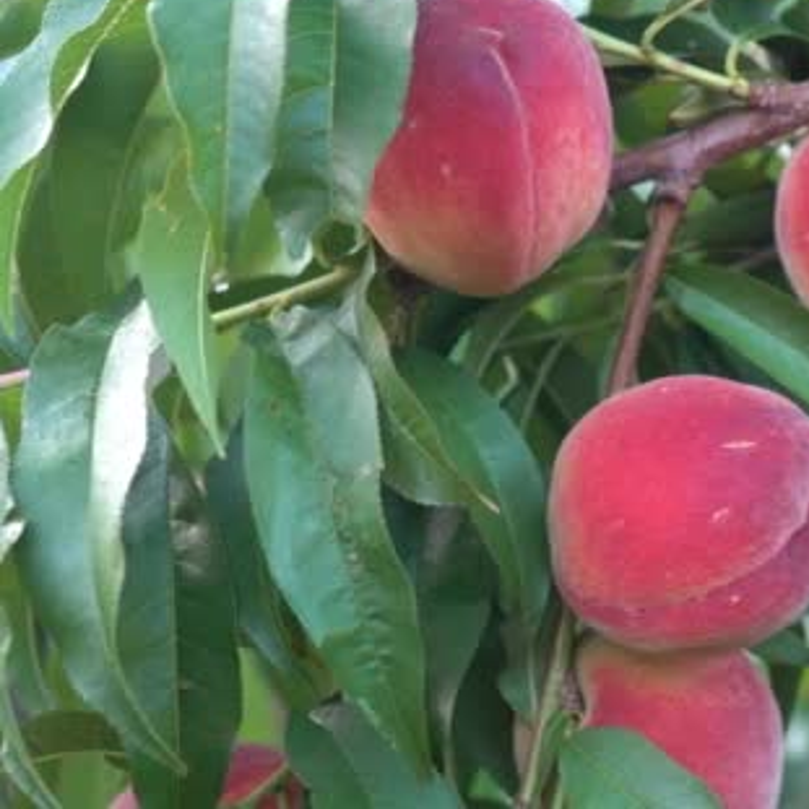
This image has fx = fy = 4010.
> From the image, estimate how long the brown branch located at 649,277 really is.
About 5.6 centimetres
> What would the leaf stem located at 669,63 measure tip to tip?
About 4.4 centimetres
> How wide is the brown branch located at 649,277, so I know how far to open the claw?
About 0.6 centimetres
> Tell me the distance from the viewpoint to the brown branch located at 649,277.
About 97.9 centimetres
